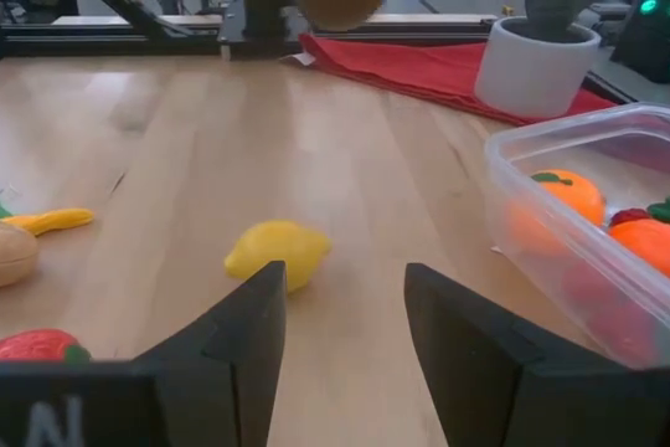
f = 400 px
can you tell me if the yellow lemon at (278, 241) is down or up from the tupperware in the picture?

down

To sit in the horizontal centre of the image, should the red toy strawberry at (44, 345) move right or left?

right

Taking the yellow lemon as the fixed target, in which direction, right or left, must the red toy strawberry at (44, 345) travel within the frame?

right

